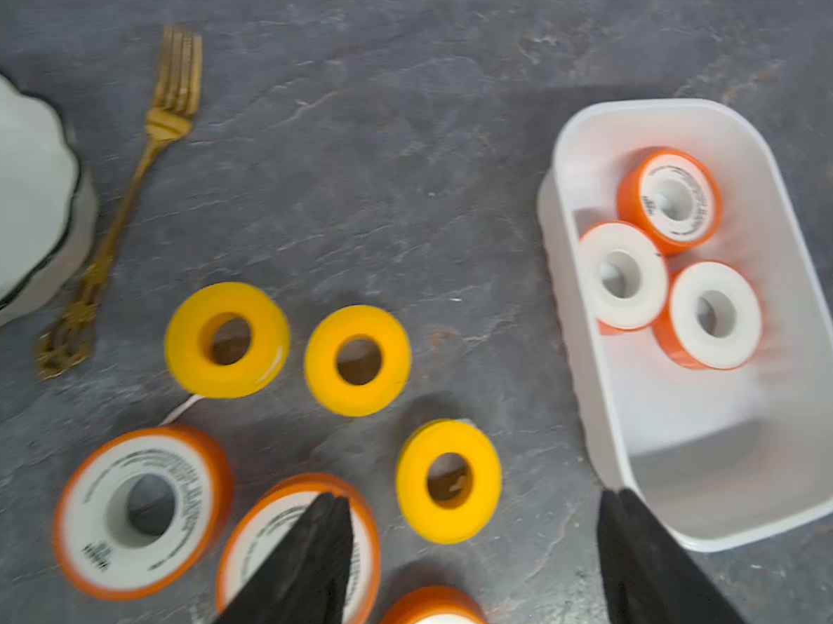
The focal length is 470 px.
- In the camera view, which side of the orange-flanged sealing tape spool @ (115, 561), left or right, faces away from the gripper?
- left
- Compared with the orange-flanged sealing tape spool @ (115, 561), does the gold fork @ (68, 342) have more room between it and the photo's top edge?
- no
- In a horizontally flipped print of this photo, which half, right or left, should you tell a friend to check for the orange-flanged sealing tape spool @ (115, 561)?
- right
